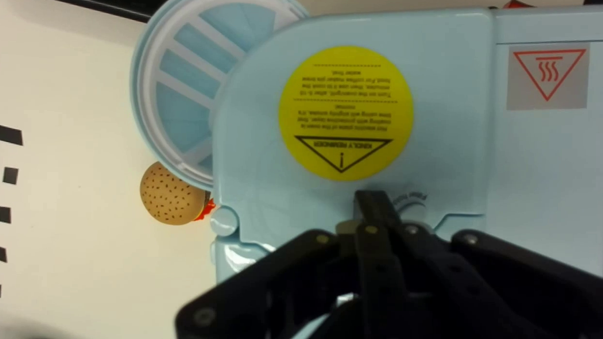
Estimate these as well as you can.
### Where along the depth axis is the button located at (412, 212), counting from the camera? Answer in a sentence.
It's 17.3 cm away.

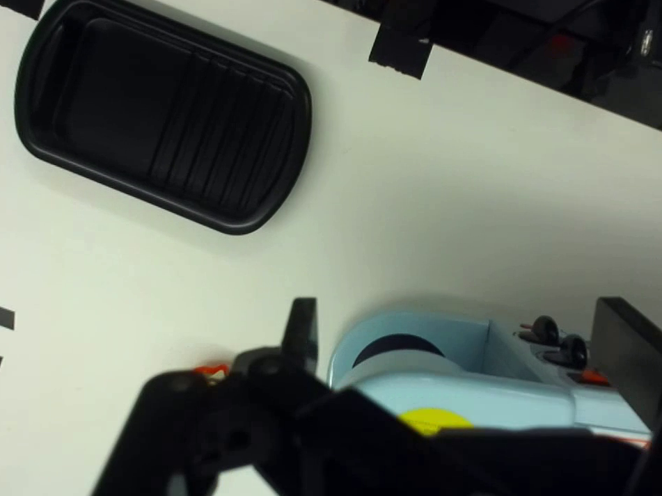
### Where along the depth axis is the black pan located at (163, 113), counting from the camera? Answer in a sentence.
It's 47.8 cm away.

